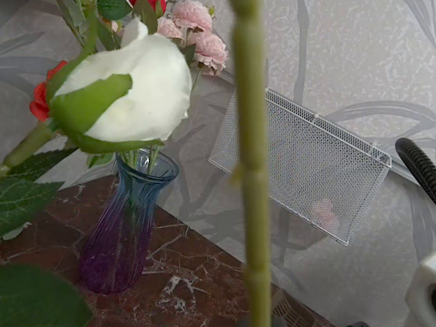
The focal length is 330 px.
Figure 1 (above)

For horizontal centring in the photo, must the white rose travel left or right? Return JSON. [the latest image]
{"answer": "right"}
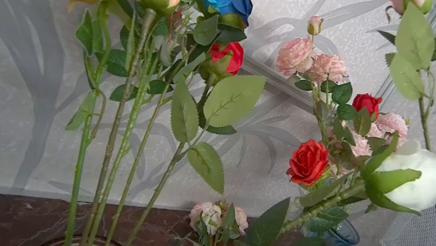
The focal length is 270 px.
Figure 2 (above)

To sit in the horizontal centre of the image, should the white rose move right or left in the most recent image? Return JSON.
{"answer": "left"}
